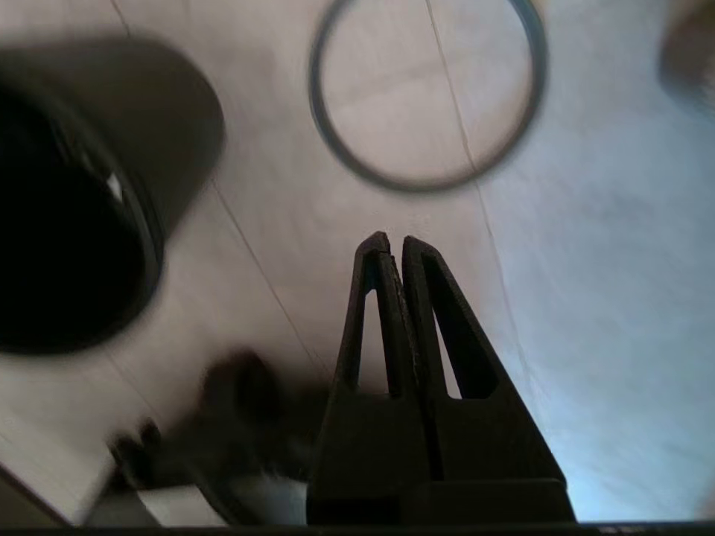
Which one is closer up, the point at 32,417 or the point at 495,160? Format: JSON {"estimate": "point at 495,160"}
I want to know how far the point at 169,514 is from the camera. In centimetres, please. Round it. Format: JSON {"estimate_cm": 54}
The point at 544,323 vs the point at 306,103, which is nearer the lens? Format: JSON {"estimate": "point at 306,103"}
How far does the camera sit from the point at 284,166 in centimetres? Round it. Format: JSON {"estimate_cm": 60}
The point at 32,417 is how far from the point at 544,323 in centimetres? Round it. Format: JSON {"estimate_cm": 87}
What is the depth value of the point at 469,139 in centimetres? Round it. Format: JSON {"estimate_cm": 56}
